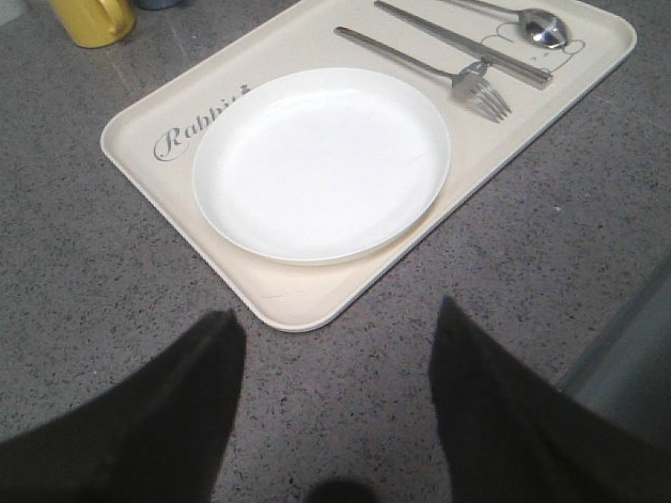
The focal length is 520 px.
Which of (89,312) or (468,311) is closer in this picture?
(468,311)

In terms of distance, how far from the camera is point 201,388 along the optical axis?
95mm

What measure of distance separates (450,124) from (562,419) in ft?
1.13

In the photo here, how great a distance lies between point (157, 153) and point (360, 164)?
0.17 meters

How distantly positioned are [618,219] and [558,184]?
0.04 m

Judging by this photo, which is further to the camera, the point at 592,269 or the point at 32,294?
the point at 32,294

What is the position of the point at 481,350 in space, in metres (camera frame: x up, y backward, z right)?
(-0.018, -0.098, 0.027)

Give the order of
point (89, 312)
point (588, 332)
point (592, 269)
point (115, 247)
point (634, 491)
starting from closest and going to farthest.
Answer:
point (634, 491), point (588, 332), point (592, 269), point (89, 312), point (115, 247)

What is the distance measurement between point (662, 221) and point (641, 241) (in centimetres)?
2.2

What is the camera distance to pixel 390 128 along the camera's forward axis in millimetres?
394

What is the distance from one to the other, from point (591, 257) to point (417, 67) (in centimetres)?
21.5

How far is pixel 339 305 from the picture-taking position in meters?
0.31

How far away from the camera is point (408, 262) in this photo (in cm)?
33.6

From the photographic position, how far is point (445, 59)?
0.44 meters

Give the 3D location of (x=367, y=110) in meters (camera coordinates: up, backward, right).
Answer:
(0.111, -0.407, 0.025)

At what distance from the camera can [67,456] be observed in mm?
67

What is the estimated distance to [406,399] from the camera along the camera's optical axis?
0.948ft

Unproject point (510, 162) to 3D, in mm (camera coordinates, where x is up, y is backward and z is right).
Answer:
(63, -369, 123)

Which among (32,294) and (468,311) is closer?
(468,311)

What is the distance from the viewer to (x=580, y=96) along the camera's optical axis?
0.39 m

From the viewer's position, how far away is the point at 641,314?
0.30 m

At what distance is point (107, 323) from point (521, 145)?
0.993 ft

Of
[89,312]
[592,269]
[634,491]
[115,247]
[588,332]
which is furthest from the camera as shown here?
[115,247]
